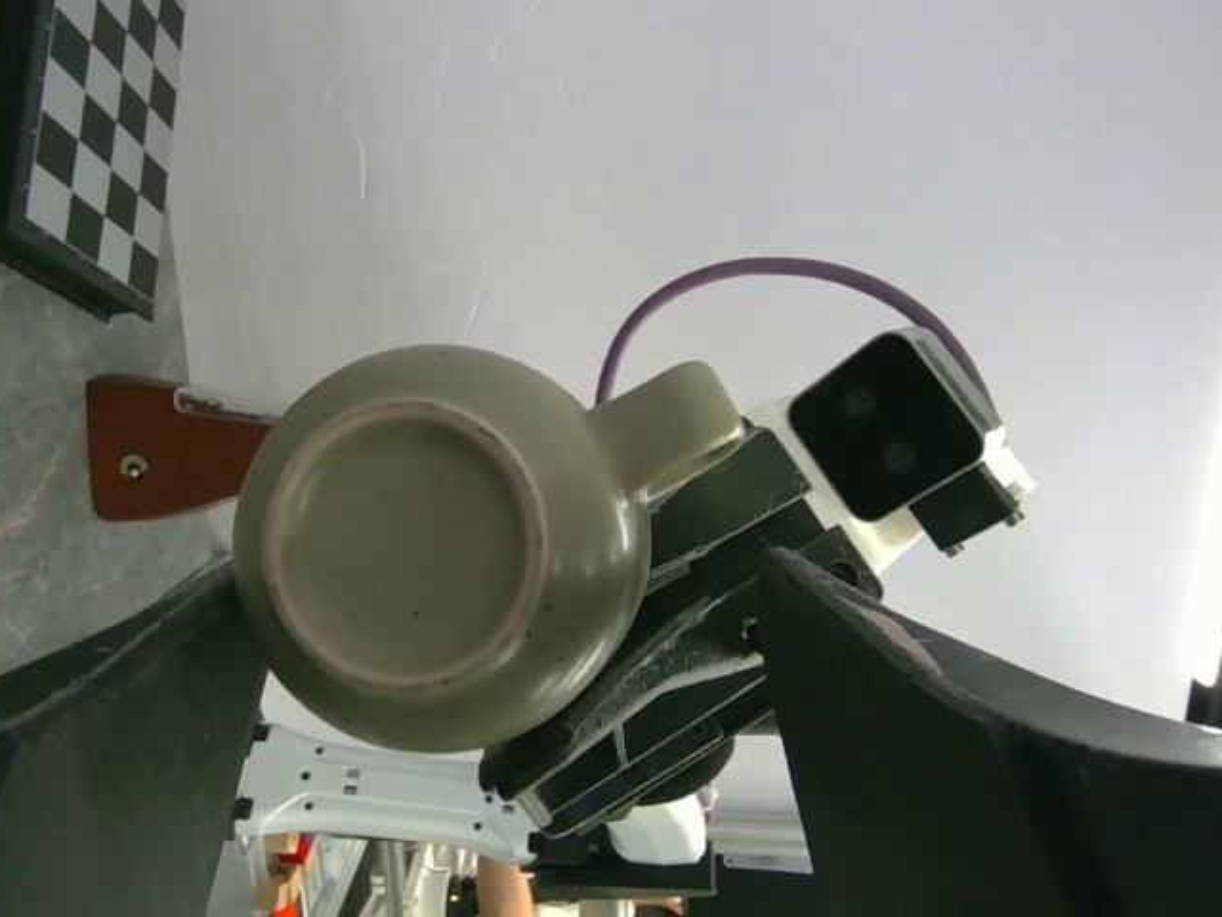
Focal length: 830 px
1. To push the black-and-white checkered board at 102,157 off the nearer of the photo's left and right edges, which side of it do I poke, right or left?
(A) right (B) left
(A)
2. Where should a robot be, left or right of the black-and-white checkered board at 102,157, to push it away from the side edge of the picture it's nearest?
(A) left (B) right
(A)
